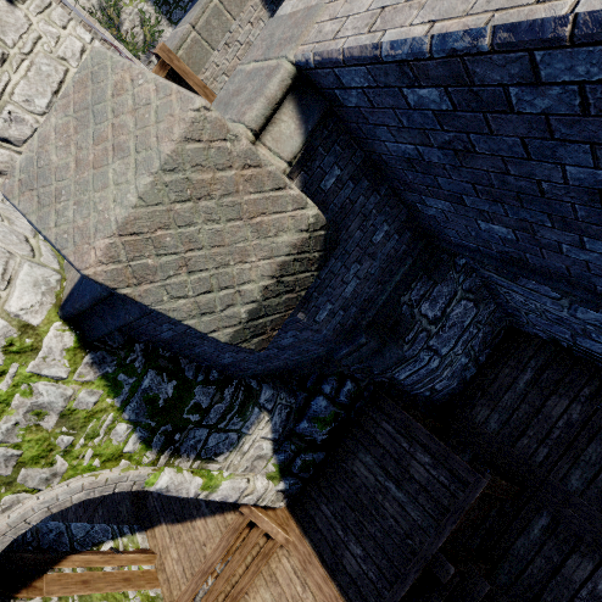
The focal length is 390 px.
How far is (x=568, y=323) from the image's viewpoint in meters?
5.83

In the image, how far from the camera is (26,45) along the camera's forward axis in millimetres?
7428

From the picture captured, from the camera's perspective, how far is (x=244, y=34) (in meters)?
7.06

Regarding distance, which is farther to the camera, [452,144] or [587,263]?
[587,263]

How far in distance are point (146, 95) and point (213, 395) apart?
4.14m

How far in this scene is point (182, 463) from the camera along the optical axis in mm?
5903

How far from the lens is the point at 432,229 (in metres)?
4.50

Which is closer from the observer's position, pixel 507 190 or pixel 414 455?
pixel 507 190

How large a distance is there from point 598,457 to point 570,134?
6.44 metres

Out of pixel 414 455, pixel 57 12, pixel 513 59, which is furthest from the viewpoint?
pixel 57 12

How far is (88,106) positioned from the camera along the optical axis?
290cm

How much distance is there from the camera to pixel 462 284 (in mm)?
6533

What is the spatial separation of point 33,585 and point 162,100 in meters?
7.78

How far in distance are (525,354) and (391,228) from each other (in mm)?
5011

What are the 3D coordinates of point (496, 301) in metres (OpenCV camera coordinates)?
(3.67, 0.03, 7.22)

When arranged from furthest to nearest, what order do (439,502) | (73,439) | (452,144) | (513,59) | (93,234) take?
(439,502) > (73,439) > (452,144) > (93,234) > (513,59)

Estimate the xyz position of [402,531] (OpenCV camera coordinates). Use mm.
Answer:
(1536, 3490, 5702)

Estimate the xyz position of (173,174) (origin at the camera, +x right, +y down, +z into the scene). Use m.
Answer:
(-0.81, -0.80, 2.55)

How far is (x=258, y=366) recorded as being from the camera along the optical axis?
5.53 metres

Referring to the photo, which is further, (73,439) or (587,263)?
(73,439)

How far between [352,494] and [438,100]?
19.9 feet

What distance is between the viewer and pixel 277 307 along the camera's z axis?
357 centimetres

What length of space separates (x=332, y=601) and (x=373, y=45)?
7.12 m
